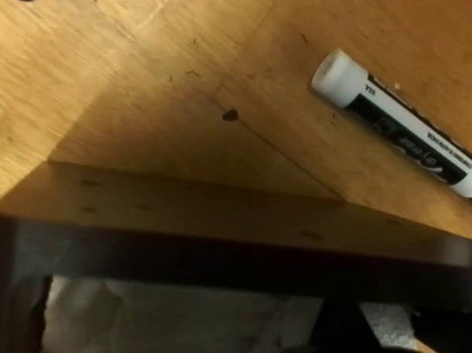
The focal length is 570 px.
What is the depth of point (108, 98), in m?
0.225
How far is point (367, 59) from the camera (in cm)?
24.5
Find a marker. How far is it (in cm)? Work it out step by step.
Position in the image: (343, 83)
Edge pixels: (409, 157), (433, 126)
Size in pixels = √((433 - 409)² + (157 - 126)²) = 39 px
Actual size ≈ 1.6 cm
Distance = focal length × actual size / size in pixels = 570 × 1.6 / 39 = 23.4 cm
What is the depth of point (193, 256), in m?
0.108
